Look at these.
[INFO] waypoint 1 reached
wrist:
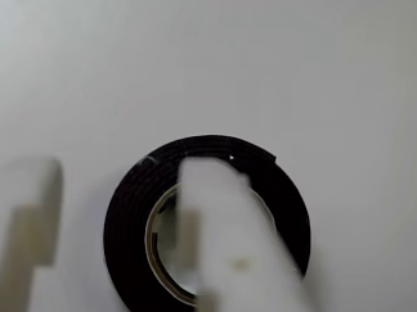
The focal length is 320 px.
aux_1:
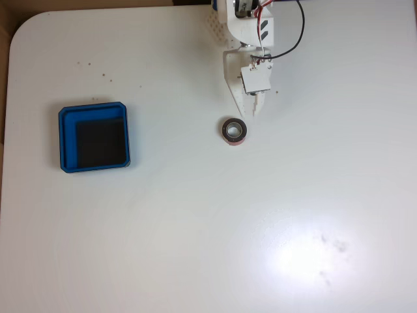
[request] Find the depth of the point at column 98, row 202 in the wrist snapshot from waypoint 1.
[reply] 214 millimetres
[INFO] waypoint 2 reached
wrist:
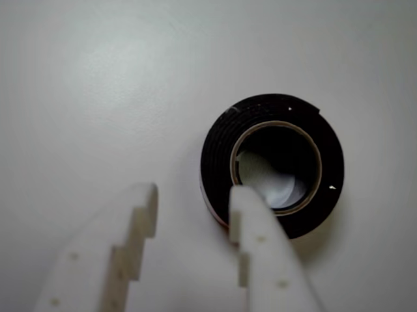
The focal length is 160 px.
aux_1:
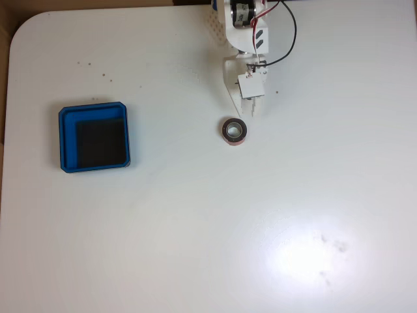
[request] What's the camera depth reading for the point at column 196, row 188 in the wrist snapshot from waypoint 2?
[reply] 190 millimetres
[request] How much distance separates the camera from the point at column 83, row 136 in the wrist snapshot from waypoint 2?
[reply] 196 millimetres
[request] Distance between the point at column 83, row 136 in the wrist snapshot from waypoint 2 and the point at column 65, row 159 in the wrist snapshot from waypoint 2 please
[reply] 34 millimetres
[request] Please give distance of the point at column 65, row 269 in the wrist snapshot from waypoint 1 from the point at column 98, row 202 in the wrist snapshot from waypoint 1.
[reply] 46 millimetres
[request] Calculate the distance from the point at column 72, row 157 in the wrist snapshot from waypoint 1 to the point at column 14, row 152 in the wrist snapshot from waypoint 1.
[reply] 41 millimetres
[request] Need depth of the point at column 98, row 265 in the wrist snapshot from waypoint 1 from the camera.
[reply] 212 millimetres
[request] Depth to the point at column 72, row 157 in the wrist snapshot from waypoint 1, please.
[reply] 209 millimetres
